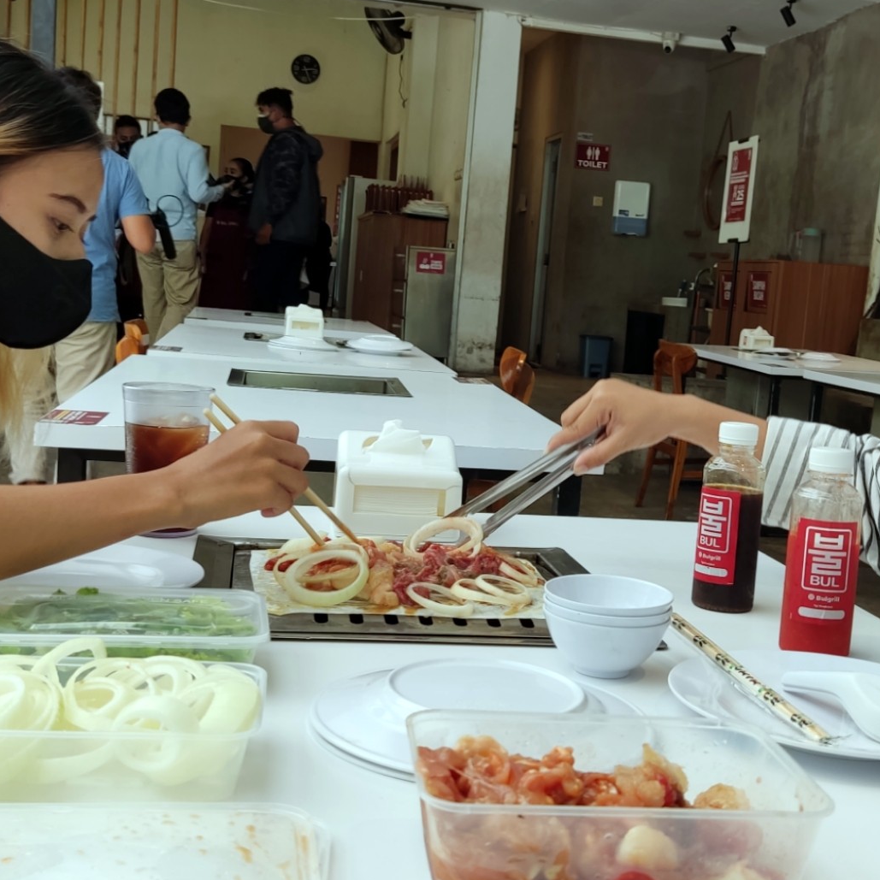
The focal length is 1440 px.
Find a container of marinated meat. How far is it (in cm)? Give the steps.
Location: (594, 841)
Endpoints: (422, 795), (821, 822)
Span in pixels = √((821 − 422)² + (822 − 795)²) = 400 px
Physical span ≈ 15.7 cm
Distance = focal length × physical span / span in pixels = 1440 × 15.7 / 400 = 56.5 cm
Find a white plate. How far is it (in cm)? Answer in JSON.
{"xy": [828, 713], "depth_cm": 78.7}
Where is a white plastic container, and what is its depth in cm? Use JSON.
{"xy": [95, 853], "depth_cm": 57.9}
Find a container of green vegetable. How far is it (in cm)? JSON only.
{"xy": [121, 622], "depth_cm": 81.7}
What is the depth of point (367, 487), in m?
1.221
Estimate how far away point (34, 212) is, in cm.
105.1
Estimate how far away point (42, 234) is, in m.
1.065
